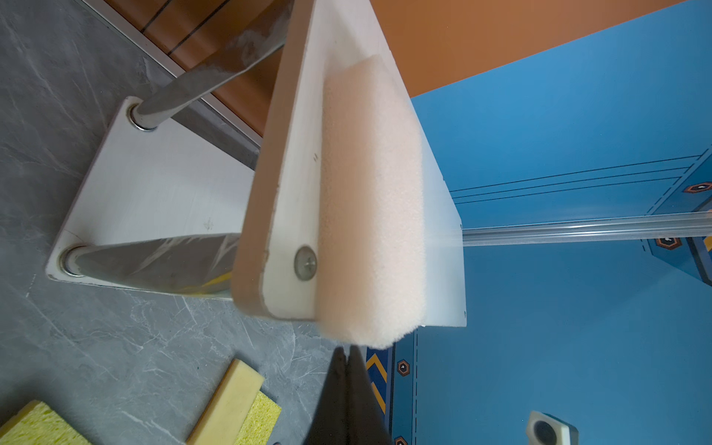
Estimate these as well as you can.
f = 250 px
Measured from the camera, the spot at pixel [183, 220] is 12.8 in away.
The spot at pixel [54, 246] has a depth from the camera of 9.0 in.
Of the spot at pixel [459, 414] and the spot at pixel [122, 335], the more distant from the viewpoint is the spot at pixel [459, 414].
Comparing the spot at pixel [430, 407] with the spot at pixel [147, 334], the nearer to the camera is the spot at pixel [147, 334].
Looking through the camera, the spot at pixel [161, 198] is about 12.0 in away.
